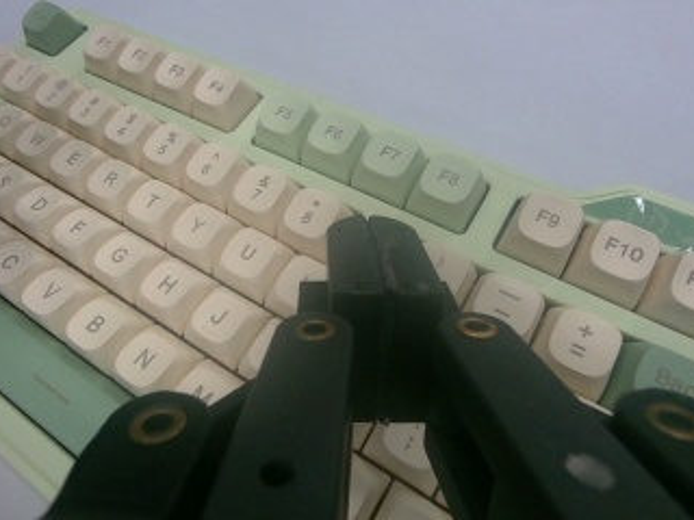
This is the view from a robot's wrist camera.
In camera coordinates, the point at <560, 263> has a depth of 122 mm.
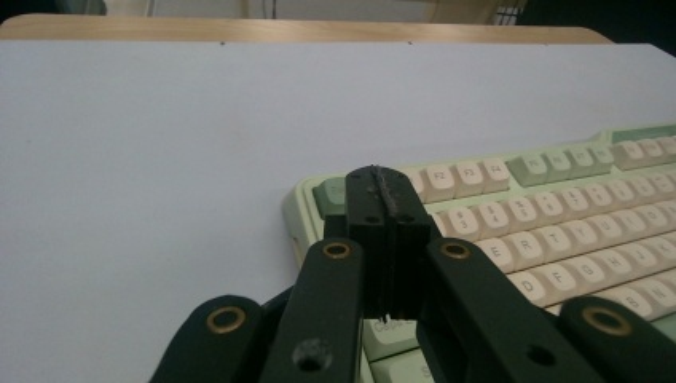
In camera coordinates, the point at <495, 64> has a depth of 380 mm.
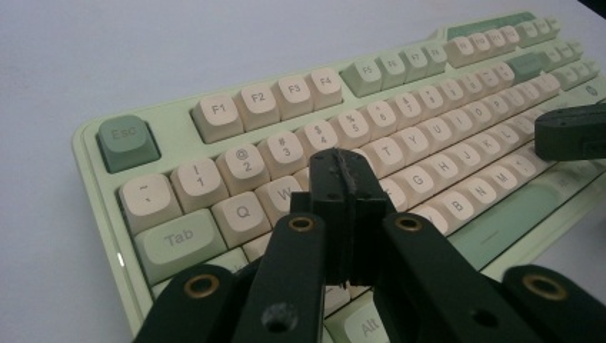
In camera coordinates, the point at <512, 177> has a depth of 160 mm.
